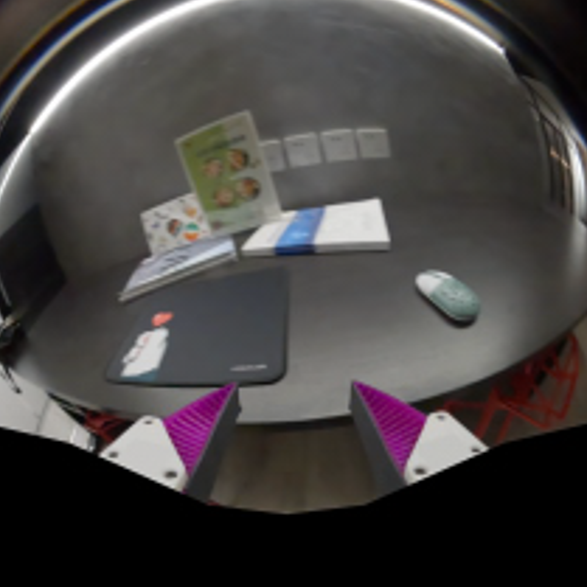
1. Check whether the camera can see a pale grey-green mouse. (yes/no)
yes
2. Give a pixel on a green picture card, and its distance along the optical axis in centimetres.
<214, 169>, 55.2 centimeters
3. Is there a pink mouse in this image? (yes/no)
no
4. Let me know whether the dark grey table at <366, 330> is farther from the camera than 40 centimeters. (yes/no)
no
